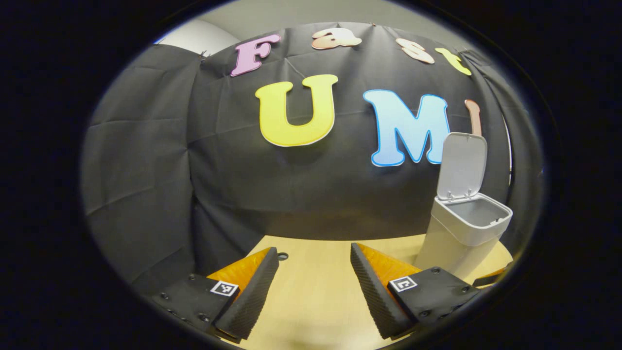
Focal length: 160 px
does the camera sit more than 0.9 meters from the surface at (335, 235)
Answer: No.
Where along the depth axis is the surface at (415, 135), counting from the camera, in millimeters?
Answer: ~476 millimeters.
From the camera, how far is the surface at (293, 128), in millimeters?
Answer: ~559 millimeters.
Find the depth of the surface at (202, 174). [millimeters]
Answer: ~688 millimeters.
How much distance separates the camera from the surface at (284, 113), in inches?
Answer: ~22.0 inches.
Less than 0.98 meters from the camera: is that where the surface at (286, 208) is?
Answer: Yes.
